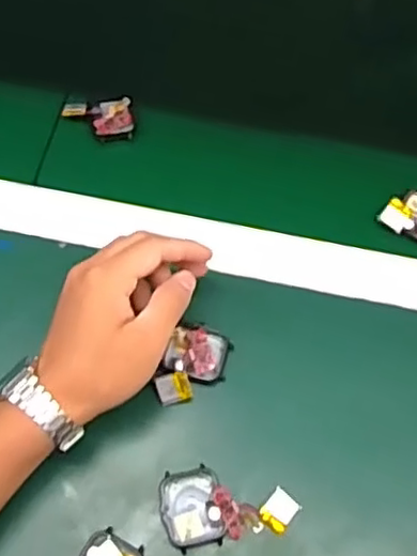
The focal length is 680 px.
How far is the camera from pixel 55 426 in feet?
1.274

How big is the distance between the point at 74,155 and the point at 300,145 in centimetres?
18.0

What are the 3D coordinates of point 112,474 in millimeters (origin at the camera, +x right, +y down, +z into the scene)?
(-61, 124, 432)

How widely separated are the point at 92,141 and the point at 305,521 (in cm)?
32.5

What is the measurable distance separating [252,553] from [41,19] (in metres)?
1.069

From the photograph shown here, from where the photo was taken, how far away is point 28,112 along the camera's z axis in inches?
29.10

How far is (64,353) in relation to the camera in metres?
0.393

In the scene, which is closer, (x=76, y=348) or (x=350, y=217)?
(x=76, y=348)

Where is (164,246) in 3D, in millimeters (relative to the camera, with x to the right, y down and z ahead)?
(-27, -19, 416)

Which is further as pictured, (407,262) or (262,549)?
(407,262)

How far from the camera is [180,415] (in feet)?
1.484

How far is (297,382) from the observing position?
47.2cm

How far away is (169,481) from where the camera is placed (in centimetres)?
43.1

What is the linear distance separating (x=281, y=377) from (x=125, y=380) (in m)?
0.125

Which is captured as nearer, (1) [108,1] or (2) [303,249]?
(2) [303,249]

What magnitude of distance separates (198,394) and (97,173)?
20.0cm

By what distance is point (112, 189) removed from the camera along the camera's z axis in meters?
0.546

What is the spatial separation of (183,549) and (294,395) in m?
0.125

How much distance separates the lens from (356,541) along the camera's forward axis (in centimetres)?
43.5

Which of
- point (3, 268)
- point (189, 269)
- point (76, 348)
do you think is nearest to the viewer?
point (76, 348)

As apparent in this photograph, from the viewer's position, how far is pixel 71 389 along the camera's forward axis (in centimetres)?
38.7

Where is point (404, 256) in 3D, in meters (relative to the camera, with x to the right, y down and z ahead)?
(0.145, -0.016, 0.509)

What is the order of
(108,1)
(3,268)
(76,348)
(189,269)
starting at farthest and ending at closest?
(108,1)
(3,268)
(189,269)
(76,348)
